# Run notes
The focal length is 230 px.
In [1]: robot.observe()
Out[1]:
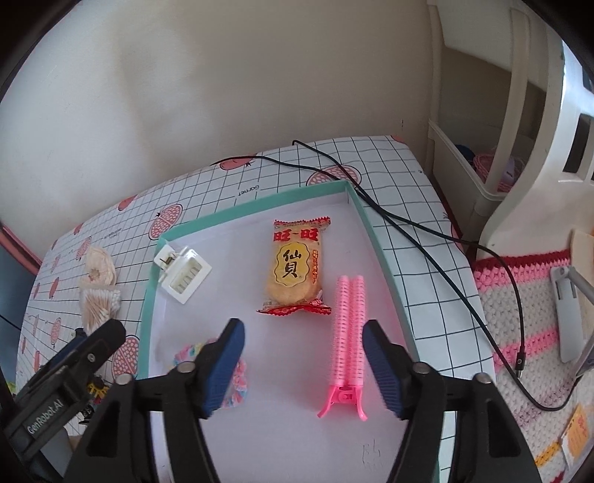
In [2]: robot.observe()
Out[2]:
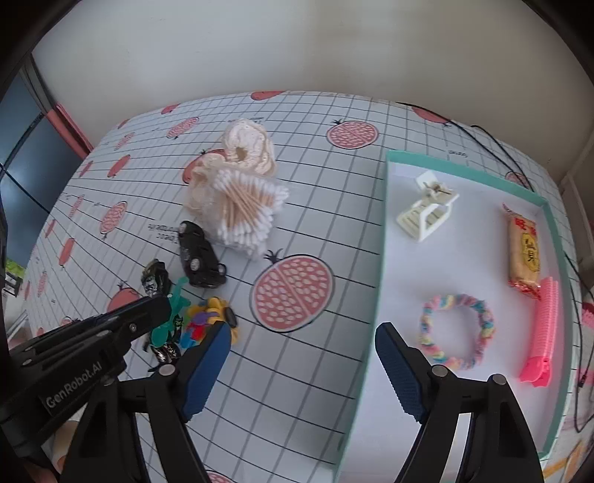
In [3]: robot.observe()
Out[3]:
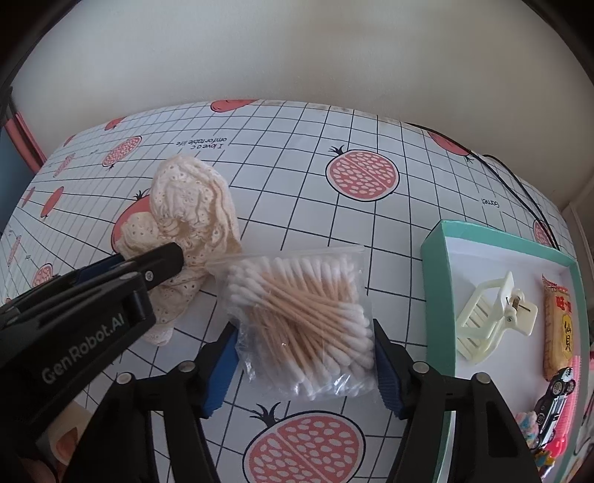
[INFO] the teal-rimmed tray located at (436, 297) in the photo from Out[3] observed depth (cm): 11.6
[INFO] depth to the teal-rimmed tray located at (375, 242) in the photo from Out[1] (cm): 18.1
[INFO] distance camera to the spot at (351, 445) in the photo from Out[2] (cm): 12.6
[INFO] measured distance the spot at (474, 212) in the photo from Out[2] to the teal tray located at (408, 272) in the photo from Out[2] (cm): 11.1
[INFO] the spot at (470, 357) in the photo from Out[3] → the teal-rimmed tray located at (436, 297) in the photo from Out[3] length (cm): 4.7
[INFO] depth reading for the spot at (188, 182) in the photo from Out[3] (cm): 11.2
